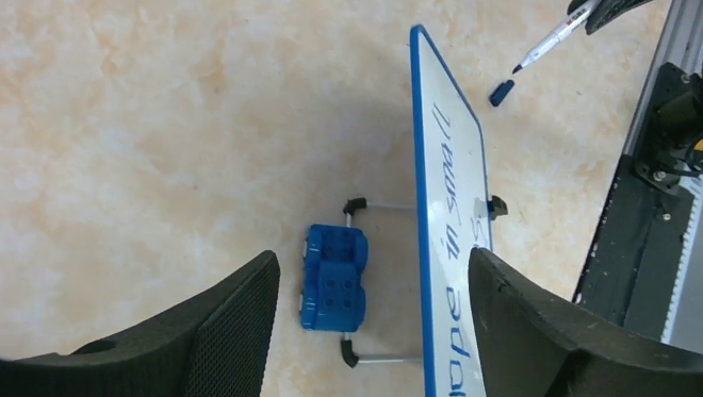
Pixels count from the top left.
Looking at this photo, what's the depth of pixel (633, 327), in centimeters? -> 50.3 cm
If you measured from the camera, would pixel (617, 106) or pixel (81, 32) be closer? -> pixel (81, 32)
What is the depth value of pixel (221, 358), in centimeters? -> 9.6 cm
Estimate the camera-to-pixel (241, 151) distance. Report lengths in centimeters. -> 44.8 cm
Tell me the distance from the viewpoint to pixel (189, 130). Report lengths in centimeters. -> 44.1 cm
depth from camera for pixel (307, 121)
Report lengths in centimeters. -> 47.4 cm
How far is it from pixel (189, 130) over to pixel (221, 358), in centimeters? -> 38.1 cm
